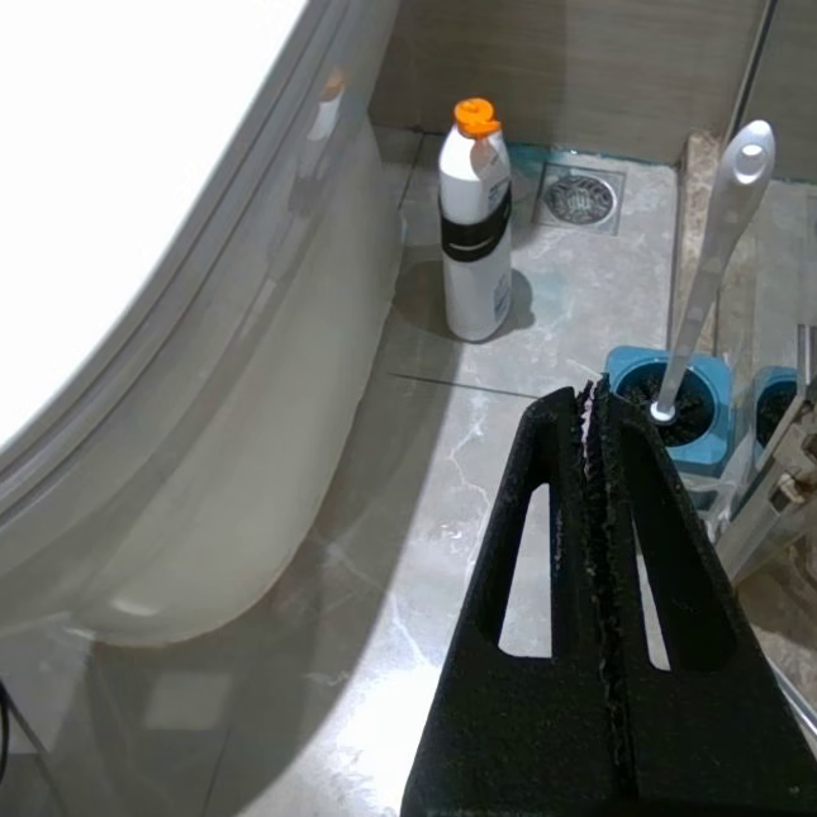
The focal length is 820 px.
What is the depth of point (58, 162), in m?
0.38
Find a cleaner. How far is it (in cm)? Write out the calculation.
Pixel: (478, 204)
Opposite edges: (441, 220), (510, 218)
Apparent span = sqrt((510 - 441)**2 + (220 - 218)**2) = 69 px
Physical span ~ 6.0 cm
Depth = focal length * physical span / apparent span = 820 * 6.0 / 69 = 71.3 cm
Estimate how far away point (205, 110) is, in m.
0.39
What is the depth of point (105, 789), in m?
0.64
